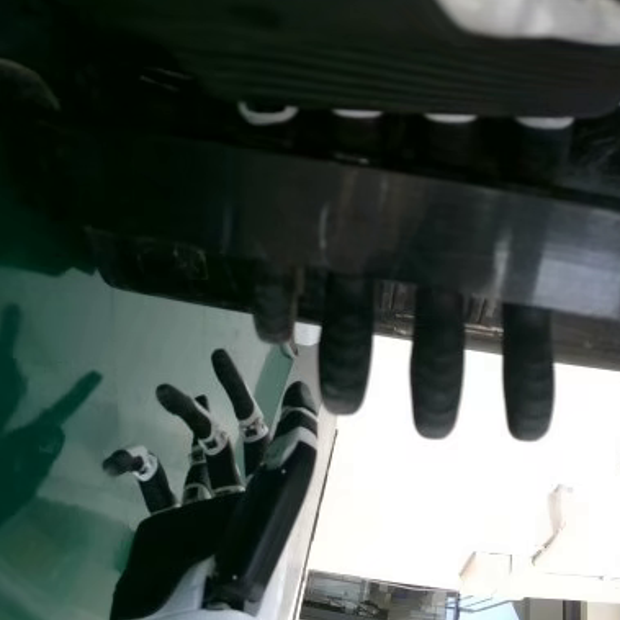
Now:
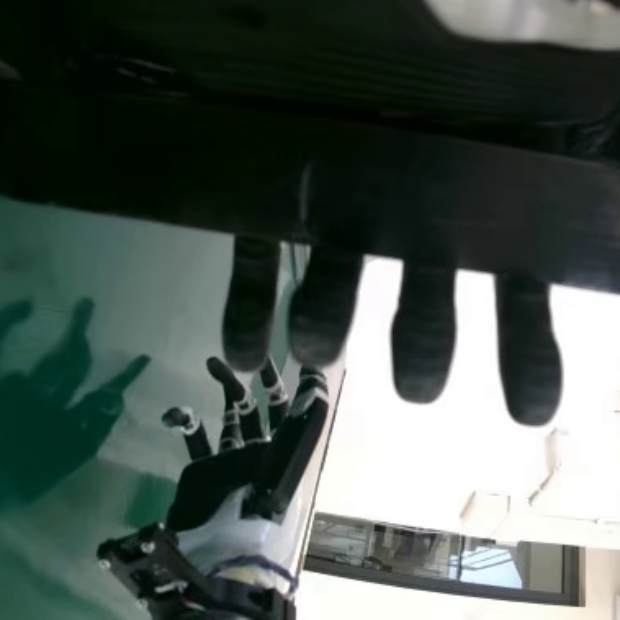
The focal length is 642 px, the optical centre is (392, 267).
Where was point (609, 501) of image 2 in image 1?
[615, 557]
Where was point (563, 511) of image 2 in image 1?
[568, 568]
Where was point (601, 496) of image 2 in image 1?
[607, 552]
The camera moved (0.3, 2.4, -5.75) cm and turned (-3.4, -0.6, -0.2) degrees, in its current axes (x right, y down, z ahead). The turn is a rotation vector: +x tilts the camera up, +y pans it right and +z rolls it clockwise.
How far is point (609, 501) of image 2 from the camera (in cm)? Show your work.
Same point in image 1: (615, 557)
Lens distortion: too large to triangulate
Depth ~ 124.7 cm
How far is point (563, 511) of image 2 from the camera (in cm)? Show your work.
Same point in image 1: (568, 568)
Lens distortion: too large to triangulate
Depth ~ 127.3 cm
